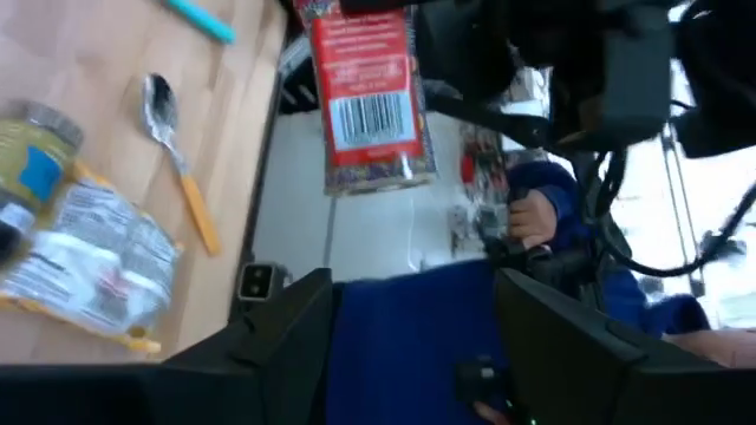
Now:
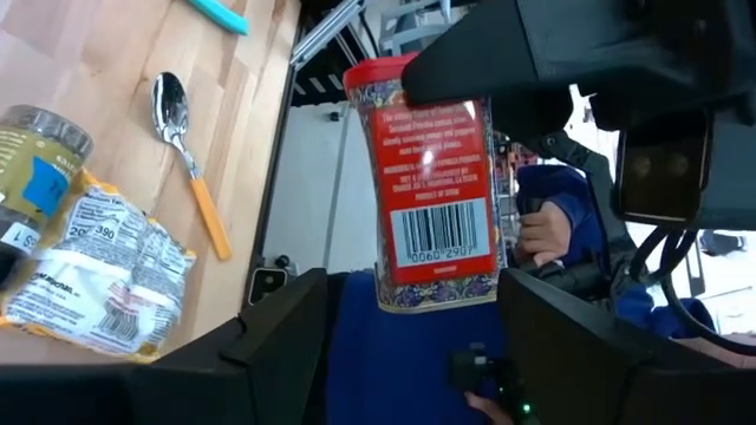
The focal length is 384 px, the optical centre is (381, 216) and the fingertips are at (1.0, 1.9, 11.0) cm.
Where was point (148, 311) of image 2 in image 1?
[137, 294]
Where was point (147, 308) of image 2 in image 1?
[135, 292]
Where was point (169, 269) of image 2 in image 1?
[158, 257]
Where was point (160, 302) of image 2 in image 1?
[148, 287]
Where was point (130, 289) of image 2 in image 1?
[120, 273]
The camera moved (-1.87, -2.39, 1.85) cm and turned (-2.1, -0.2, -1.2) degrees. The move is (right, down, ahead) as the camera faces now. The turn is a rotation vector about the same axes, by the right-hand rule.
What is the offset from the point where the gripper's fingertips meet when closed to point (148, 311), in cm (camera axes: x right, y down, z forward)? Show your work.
Same point in image 1: (137, 294)
Lens distortion: small
With the camera's turn undone = (137, 294) rotated by (2.1, 0.2, 1.2) degrees = (139, 274)
Shift in y = 274 - 311 = -37 px
Pixels from centre = 274 - 216 = 58 px
Depth = (focal length * move down - pixels from centre * move ahead) / shift = (384 * (-2.39) - 58 * 1.85) / (-37) = (-917.76 - 107.3) / (-37) = -1025.06 / (-37) = 27.7 cm
Right of the camera: about -17.1 cm
Down from the camera: about 6.9 cm
From the fingertips = (right, down, depth) - fingertips = (-17.1, 6.9, 27.7) - (1.0, 1.9, 11.0) = (-18.1, 5.0, 16.7) cm
Between the fingers? no
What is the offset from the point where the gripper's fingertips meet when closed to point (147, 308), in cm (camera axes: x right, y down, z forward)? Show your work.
Same point in image 1: (135, 292)
Lens distortion: small
With the camera's turn undone = (135, 292) rotated by (2.1, 0.2, 1.2) degrees = (137, 272)
Shift in y = 272 - 308 = -36 px
Pixels from centre = 272 - 216 = 56 px
Depth = (focal length * move down - pixels from centre * move ahead) / shift = (384 * (-2.39) - 56 * 1.85) / (-36) = (-917.76 - 103.6) / (-36) = -1021.36 / (-36) = 28.4 cm
Right of the camera: about -17.6 cm
Down from the camera: about 6.9 cm
From the fingertips = (right, down, depth) - fingertips = (-17.6, 6.9, 28.4) - (1.0, 1.9, 11.0) = (-18.6, 5.0, 17.4) cm
Between the fingers? no
